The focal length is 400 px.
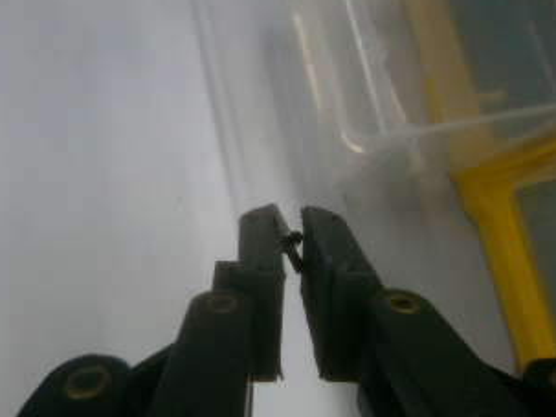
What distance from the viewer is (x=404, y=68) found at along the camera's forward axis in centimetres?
23.5

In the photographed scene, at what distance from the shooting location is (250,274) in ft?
0.256

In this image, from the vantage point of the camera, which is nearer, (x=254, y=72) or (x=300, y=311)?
(x=300, y=311)

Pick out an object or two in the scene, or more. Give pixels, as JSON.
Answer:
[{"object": "tiny screw", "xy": [289, 248]}]

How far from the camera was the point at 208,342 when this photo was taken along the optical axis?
5.9cm

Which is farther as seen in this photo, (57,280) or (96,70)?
(96,70)

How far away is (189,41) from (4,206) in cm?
13.1

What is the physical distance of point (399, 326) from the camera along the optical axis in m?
0.066

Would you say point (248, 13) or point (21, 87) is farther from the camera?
point (248, 13)

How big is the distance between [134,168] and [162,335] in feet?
0.281

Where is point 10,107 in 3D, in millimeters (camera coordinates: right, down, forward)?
(-140, -53, 199)

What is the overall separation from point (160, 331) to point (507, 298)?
0.173 m

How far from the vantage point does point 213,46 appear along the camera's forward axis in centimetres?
22.3

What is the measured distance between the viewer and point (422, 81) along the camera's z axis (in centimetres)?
23.3

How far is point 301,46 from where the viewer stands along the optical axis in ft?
0.753

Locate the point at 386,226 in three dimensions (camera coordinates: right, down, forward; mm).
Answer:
(58, 10, 219)

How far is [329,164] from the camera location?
0.725ft

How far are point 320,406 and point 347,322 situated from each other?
0.463 feet
